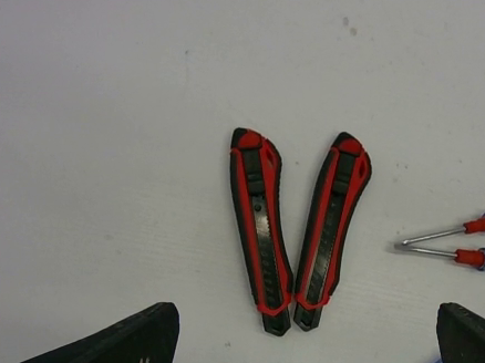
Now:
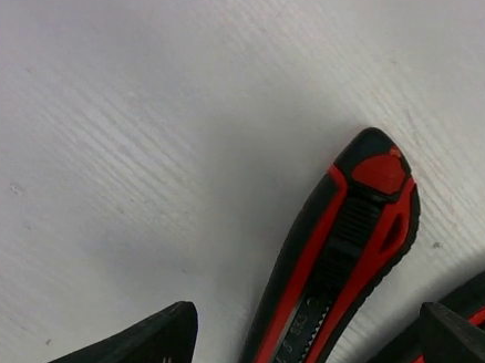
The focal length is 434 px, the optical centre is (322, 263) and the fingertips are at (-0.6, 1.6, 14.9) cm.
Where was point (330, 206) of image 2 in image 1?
[237, 162]
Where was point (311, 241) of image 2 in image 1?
[239, 178]
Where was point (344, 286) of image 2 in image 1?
[264, 185]
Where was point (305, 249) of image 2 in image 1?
[239, 182]
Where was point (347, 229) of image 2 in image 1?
[250, 165]
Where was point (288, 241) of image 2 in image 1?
[231, 187]
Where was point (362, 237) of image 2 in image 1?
[258, 164]
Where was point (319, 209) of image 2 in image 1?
[234, 165]
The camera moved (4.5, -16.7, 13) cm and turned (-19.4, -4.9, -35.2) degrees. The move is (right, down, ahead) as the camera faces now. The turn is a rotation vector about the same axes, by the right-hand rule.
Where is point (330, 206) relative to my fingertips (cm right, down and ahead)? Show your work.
Match in image 1: (237, 162)
Lens distortion: small
Corrected for the turn = (237, 162) rotated by (19.4, 4.9, 35.2) degrees = (396, -28)
Shift in y = -28 - 206 = -234 px
Pixels from centre = -28 - 263 = -291 px
Depth = (focal length · move down - pixels from centre · move ahead) / shift = (434 · (-16.7) - (-291) · 13) / (-234) = (-7247.8 - (-3783)) / (-234) = -3464.8 / (-234) = 14.8 cm
Right of the camera = (x - centre x) · depth / focal length = (330 - 322) · 14.8 / 434 = 0.3 cm
Down from the camera = (y - centre y) · depth / focal length = (206 - 263) · 14.8 / 434 = -1.9 cm
From the fingertips = (right, down, depth) - fingertips = (0.3, -1.9, 14.8) - (-0.6, 1.6, 14.9) = (0.9, -3.5, -0.1) cm
Would the fingertips close on that exact spot? no
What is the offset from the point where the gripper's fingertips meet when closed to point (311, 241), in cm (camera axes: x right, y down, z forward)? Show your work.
Match in image 1: (239, 178)
Lens distortion: small
Corrected for the turn = (239, 178) rotated by (19.4, 4.9, 35.2) degrees = (387, -9)
Shift in y = -9 - 241 = -250 px
Pixels from centre = -9 - 263 = -272 px
Depth = (focal length · move down - pixels from centre · move ahead) / shift = (434 · (-16.7) - (-272) · 13) / (-250) = (-7247.8 - (-3536)) / (-250) = -3711.8 / (-250) = 14.8 cm
Right of the camera = (x - centre x) · depth / focal length = (311 - 322) · 14.8 / 434 = -0.4 cm
Down from the camera = (y - centre y) · depth / focal length = (241 - 263) · 14.8 / 434 = -0.8 cm
From the fingertips = (right, down, depth) - fingertips = (-0.4, -0.8, 14.8) - (-0.6, 1.6, 14.9) = (0.2, -2.4, -0.1) cm
Would the fingertips close on that exact spot? no
